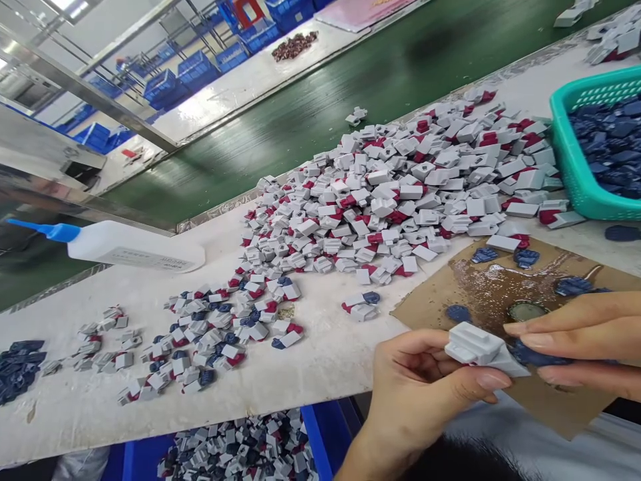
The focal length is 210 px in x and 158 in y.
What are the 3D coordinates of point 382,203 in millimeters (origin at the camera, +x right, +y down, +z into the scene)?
(66, -51, 223)

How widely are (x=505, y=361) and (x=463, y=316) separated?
103mm

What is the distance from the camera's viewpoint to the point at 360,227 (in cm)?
25.5

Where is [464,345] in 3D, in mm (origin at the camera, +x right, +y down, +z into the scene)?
(80, 77, 115)

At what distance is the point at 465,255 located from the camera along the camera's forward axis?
0.233 metres

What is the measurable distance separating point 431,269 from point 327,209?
153mm

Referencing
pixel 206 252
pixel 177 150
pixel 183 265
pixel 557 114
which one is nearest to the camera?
pixel 557 114

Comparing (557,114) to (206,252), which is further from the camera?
(206,252)

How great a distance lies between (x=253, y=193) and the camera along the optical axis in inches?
16.51

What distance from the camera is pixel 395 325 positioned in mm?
228

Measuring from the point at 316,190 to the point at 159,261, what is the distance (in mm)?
282

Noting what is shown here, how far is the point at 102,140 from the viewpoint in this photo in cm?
180.7

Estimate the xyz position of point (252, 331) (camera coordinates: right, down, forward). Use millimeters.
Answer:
(-86, 154, 266)

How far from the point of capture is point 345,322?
24.9 centimetres

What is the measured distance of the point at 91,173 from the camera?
0.958 meters

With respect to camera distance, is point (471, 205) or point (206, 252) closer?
point (471, 205)

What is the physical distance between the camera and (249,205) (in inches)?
16.13

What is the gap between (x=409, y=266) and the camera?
238mm

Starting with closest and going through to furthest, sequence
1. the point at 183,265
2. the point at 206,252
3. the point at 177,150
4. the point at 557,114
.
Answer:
the point at 557,114 < the point at 183,265 < the point at 206,252 < the point at 177,150

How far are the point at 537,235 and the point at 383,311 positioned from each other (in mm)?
192

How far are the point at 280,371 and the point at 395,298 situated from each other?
0.182 meters

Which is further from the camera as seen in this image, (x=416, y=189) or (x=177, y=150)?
(x=177, y=150)

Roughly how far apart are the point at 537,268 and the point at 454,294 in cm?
8.5
